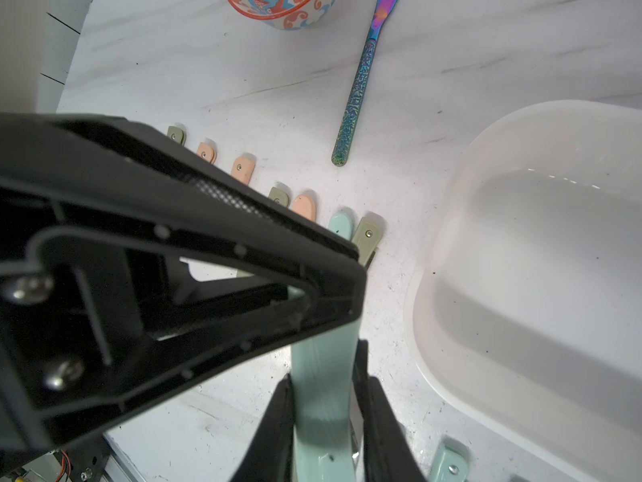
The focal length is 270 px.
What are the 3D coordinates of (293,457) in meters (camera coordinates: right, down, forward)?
(-0.009, 0.063, 0.085)

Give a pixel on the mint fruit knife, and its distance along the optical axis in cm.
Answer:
(319, 401), 8.7 cm

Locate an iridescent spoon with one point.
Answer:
(359, 87)

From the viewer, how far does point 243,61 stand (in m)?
0.30

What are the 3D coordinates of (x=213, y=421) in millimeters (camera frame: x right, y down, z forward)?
(-113, 177, 288)

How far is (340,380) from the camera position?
0.09 meters

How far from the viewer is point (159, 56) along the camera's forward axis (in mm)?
346

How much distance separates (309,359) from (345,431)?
2.7 centimetres

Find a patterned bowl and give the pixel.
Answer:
[281,12]

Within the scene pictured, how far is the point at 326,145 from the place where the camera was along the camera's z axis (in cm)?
25.7

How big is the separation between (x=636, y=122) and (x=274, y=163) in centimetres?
25.1

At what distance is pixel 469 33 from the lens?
8.56 inches

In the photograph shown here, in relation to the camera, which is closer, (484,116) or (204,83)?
(484,116)

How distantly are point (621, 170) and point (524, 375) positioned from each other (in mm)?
145

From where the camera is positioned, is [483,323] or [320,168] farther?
[320,168]

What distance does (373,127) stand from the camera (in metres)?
0.24

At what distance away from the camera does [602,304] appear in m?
0.18

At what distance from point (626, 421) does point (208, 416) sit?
13.63 inches

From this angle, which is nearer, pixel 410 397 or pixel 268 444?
pixel 268 444

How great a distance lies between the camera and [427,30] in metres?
0.23
